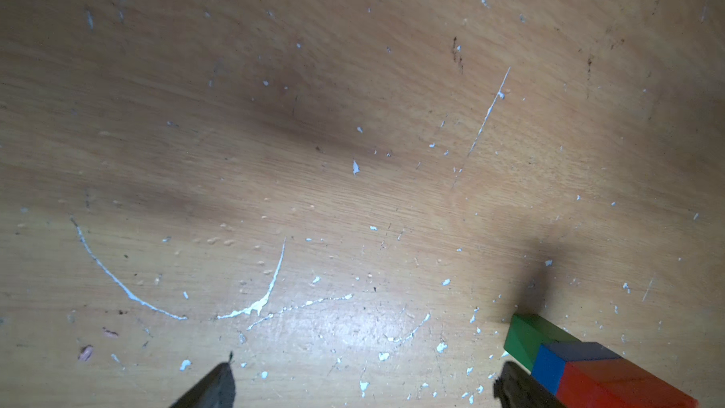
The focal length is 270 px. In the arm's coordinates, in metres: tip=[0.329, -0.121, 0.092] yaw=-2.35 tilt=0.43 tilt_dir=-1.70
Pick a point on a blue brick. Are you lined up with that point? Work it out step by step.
Blue brick: at (555, 353)
Going straight down, the gripper lands at: (315, 278)
Gap right in the picture: about 0.154 m
Gap up in the picture: about -0.052 m
Picture right, in the arm's axes = (cos(yaw), sin(yaw)) = (cos(-2.35), sin(-2.35)) = (-0.703, -0.711)
Picture up, in the arm's axes = (-sin(yaw), cos(yaw)) = (0.711, -0.703)
Move = gap right * picture right + gap up * picture up = 0.154 * (-0.703, -0.711) + (-0.052) * (0.711, -0.703) = (-0.145, -0.073) m
New position = tip + move = (0.329, -0.121) + (-0.145, -0.073) = (0.184, -0.194) m
Length of the move = sqrt((-0.145)^2 + (-0.073)^2) = 0.162 m
Lined up (within 0.02 m)? 0.162 >= 0.02, so no
